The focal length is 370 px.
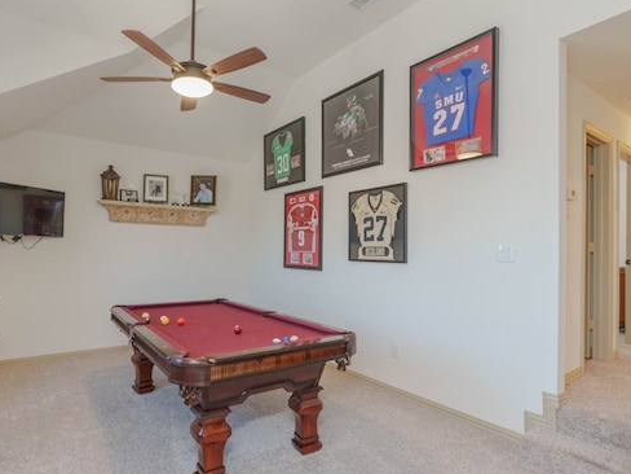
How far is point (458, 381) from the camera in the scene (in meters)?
3.05

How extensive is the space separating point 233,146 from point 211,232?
1.32 metres

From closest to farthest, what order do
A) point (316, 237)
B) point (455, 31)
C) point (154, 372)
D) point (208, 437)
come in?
point (208, 437) → point (455, 31) → point (154, 372) → point (316, 237)

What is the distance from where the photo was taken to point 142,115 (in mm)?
4583

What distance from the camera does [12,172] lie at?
408 centimetres

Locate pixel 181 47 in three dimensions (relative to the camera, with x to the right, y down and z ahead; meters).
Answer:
(-1.41, -1.98, 3.85)

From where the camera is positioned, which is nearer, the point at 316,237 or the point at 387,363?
the point at 387,363

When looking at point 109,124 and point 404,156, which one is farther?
point 109,124

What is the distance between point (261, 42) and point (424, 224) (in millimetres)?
2543

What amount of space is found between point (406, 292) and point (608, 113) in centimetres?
253

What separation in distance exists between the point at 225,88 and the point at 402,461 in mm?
2879

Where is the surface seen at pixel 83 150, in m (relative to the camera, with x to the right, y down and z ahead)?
(-2.98, -1.10, 4.55)

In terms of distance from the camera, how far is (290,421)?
2.77 metres

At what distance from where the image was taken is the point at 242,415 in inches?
112

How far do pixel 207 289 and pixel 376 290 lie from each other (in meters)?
2.84

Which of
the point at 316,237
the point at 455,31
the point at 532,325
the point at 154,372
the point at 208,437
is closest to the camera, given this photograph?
the point at 208,437

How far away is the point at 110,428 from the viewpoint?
2.54 m

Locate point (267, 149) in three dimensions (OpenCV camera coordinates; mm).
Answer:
(-716, -1247, 5355)

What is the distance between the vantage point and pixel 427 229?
10.9 feet

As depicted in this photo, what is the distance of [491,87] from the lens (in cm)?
288

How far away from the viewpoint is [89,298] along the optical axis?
14.8ft

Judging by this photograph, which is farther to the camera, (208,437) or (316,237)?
(316,237)

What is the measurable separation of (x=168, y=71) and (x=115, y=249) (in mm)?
2335
